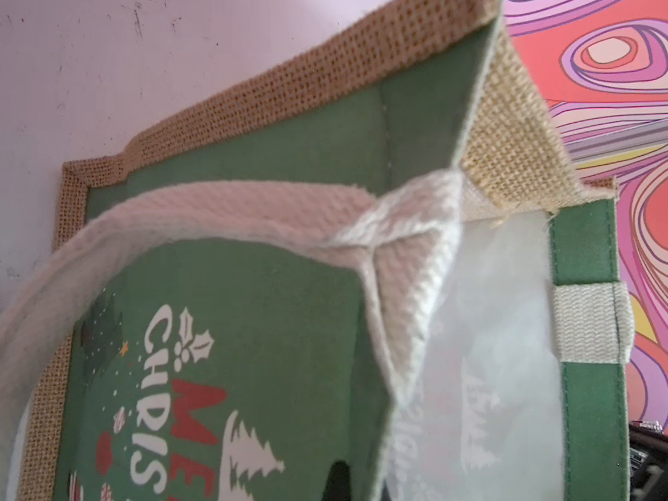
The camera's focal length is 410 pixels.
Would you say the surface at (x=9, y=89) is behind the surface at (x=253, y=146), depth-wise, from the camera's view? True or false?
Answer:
True.
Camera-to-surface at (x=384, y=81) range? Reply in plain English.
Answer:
The range from the camera to the surface at (x=384, y=81) is 8.2 cm.
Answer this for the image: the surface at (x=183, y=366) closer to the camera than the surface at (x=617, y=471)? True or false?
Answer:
True.
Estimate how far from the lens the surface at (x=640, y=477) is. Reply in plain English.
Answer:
The distance between the lens and the surface at (x=640, y=477) is 30.7 cm.
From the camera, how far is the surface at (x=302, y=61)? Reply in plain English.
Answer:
In this image, the depth of the surface at (x=302, y=61) is roughly 9.4 cm.
